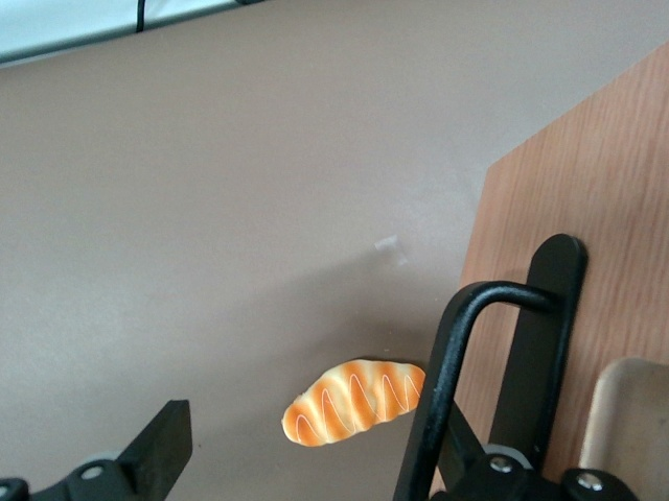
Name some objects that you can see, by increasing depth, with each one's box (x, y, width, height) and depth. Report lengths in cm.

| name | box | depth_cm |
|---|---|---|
| wooden board | [457, 44, 212, 436] | 14.2 |
| orange bread toy | [282, 360, 142, 87] | 34.8 |

